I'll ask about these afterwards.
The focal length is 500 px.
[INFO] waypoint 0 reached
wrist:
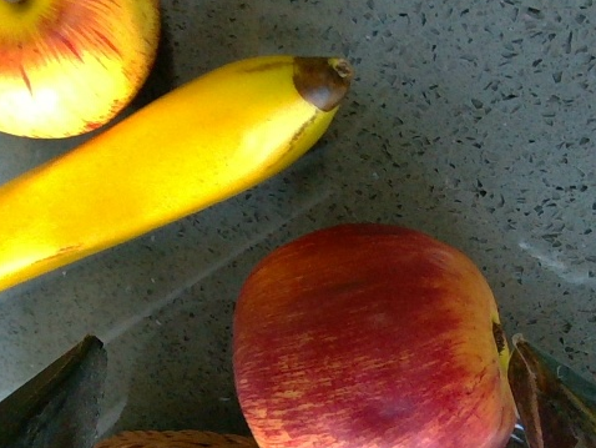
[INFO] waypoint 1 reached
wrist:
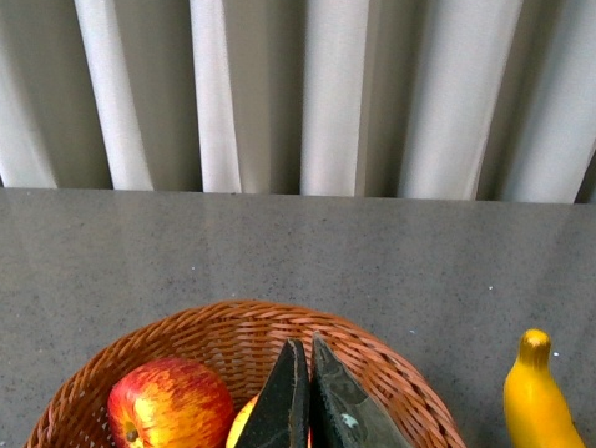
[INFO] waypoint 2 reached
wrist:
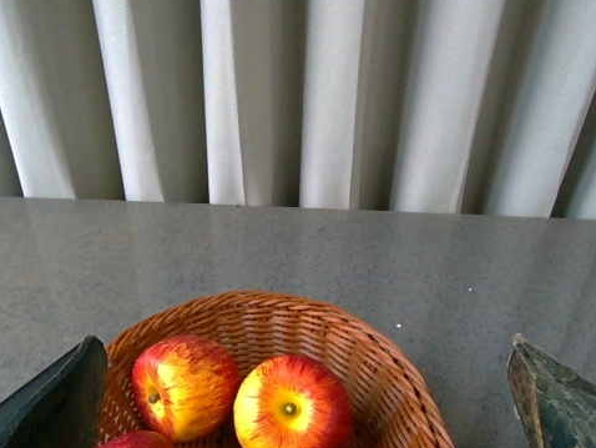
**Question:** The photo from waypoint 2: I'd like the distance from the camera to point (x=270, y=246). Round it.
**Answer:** 24 in.

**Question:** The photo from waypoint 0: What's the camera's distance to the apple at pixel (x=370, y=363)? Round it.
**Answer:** 4 in.

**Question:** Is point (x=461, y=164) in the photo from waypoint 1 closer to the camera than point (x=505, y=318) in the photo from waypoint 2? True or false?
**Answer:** False.

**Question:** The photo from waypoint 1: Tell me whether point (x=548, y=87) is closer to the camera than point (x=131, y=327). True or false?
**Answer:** False.

